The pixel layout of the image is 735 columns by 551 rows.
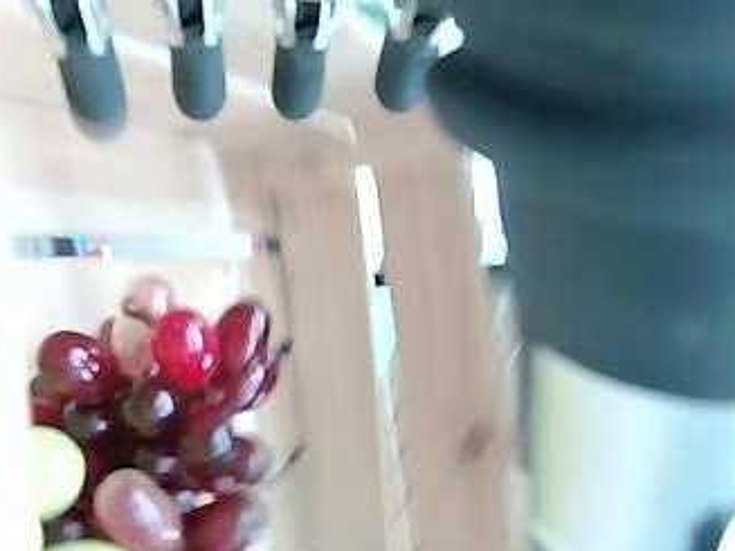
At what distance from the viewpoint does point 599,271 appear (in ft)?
0.26

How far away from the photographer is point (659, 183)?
68 millimetres

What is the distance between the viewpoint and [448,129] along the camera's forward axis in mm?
81

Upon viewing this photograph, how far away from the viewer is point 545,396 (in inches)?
3.81

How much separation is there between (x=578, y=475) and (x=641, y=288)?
0.113 ft

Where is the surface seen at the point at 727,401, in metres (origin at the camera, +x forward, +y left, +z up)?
(0.084, -0.039, -0.014)

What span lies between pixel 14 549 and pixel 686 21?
0.12m

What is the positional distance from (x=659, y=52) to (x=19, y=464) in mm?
110

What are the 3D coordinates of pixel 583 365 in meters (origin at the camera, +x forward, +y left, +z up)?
(0.089, -0.026, -0.011)

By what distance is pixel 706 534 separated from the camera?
0.328 feet

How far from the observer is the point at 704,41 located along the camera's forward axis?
0.06 metres

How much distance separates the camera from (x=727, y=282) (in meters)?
0.07

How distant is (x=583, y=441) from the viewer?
0.316ft

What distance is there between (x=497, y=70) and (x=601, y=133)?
0.48 inches

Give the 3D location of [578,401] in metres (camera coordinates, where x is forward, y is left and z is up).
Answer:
(0.093, -0.026, -0.016)

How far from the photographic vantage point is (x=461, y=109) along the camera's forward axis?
77 mm
